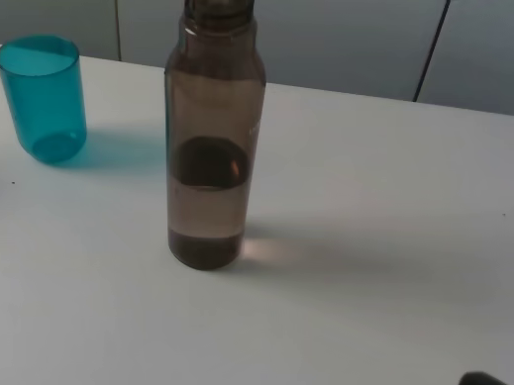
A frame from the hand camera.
How long is the teal cup near <44, 99>, as best you can tell? A rough figure will do.
about 12 centimeters

How about the teal cup near <44, 99>, does it exceed 20 centimeters across? True or false?
false

How far back from the lens is the upright bottle near <216, 148>? A rough figure will do.
about 40 centimeters

